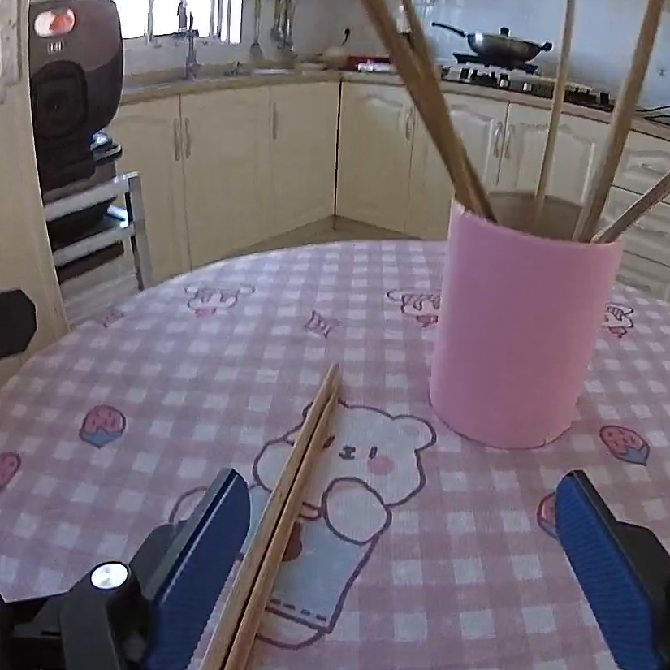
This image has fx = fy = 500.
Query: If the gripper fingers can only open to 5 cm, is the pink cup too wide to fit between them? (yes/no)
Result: yes
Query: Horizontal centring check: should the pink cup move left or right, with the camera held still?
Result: left
